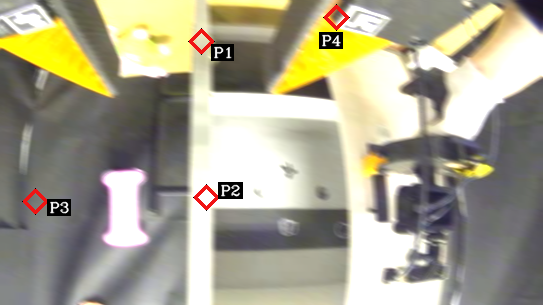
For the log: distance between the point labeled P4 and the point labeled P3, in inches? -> 47.3 inches
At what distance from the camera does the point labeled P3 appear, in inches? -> 31.0 inches
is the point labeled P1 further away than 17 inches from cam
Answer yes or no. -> no
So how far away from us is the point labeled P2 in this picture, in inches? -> 7.5 inches
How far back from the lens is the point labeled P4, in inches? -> 3.4 inches
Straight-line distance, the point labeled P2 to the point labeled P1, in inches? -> 6.7 inches
